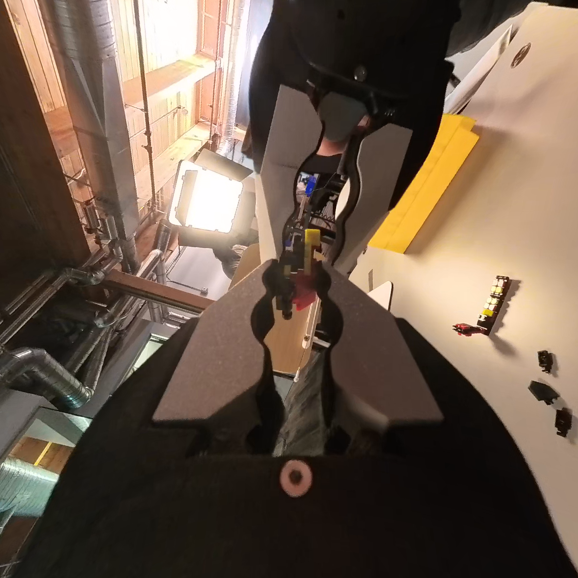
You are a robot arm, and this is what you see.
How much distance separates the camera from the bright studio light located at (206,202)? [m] 0.994 m
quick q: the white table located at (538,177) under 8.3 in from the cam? no
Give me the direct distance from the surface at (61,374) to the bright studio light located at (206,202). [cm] 277.5 cm
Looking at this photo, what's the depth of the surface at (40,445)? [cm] 396.2 cm
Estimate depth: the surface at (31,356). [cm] 238.2 cm
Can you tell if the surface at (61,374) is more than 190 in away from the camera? no
